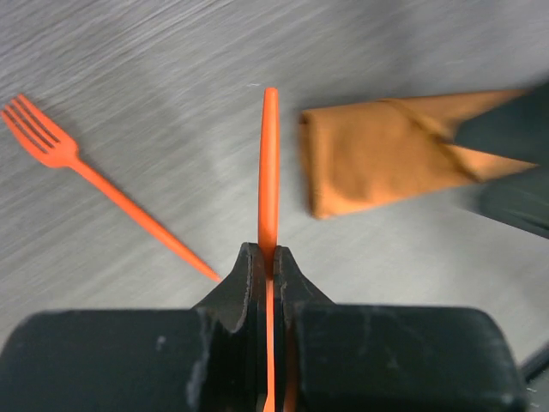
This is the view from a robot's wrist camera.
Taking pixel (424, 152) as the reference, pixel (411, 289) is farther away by 5.1 centimeters.
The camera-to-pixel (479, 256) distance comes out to 34.5 centimeters.
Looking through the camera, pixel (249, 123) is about 24.5 centimeters away.
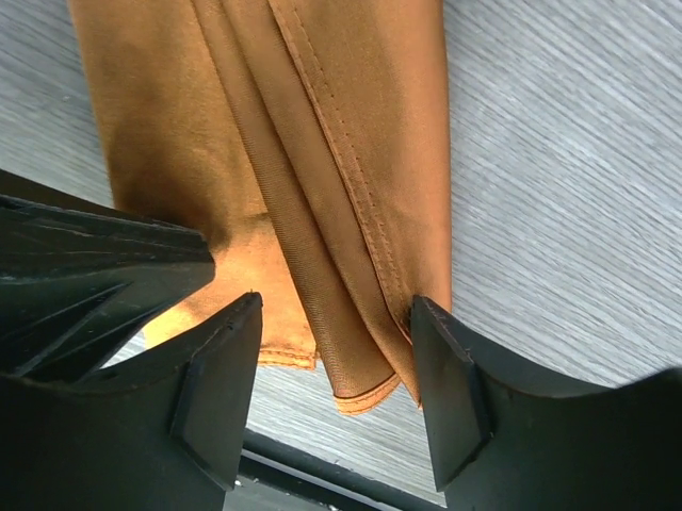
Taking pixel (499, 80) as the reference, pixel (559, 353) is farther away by 5.5 centimeters.
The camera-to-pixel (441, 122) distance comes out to 12.3 centimeters.
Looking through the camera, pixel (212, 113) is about 13.4 centimeters away.
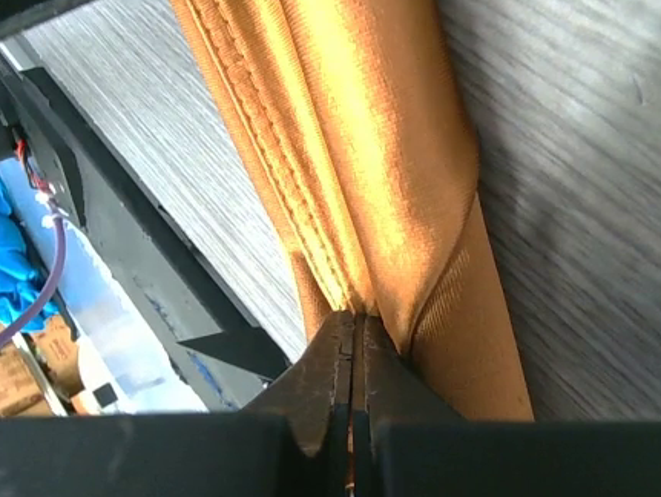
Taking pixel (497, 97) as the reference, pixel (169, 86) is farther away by 10.7 centimeters.
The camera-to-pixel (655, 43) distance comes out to 7.0 centimeters.
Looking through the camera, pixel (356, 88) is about 9.3 centimeters away.
